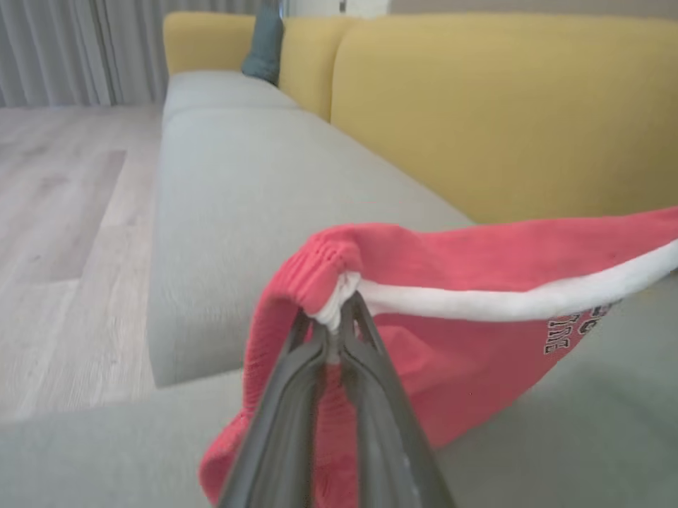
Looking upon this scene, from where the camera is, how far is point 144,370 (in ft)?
2.27

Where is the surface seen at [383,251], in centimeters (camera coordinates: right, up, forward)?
(1.5, 0.1, 11.9)

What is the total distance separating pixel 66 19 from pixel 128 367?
10.325 feet

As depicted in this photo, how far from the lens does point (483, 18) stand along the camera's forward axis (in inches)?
28.26

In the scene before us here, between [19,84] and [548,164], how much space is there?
370.5 cm

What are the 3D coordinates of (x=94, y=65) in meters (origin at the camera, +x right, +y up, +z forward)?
(-1.954, 1.514, 2.689)

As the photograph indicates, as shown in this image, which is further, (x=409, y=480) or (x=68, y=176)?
(x=68, y=176)

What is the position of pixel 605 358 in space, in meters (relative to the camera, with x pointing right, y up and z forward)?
(0.253, -0.099, 0.321)

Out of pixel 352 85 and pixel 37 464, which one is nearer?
pixel 37 464

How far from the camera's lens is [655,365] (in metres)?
0.31

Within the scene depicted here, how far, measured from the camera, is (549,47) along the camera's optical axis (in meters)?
0.55

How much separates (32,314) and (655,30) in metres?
1.30

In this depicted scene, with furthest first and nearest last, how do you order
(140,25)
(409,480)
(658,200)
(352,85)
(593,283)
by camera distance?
1. (140,25)
2. (352,85)
3. (658,200)
4. (593,283)
5. (409,480)

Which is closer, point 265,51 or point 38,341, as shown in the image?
point 38,341

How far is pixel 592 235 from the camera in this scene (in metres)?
0.20

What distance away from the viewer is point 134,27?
271.8cm

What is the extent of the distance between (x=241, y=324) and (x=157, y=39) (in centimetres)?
335.2

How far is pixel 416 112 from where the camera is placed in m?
0.85

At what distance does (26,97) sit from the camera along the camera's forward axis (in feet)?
8.69

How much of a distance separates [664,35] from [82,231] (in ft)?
4.85

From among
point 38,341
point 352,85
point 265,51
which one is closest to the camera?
point 38,341

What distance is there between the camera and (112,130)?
2200mm

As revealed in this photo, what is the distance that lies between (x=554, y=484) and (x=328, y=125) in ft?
3.67
